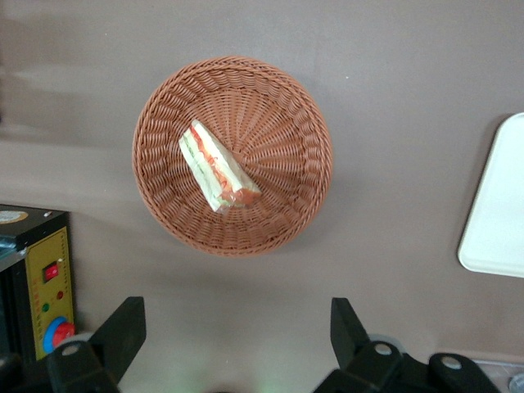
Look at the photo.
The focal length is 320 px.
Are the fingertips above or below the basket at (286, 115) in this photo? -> below
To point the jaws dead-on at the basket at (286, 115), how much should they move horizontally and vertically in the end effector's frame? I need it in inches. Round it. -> right 2 in, up 5 in
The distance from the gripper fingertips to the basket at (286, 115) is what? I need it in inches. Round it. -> 15 in
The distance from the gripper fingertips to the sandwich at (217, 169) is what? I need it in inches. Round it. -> 11 in
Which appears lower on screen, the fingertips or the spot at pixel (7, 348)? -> the spot at pixel (7, 348)
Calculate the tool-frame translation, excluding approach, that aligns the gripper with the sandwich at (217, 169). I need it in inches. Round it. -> left 2 in, up 2 in
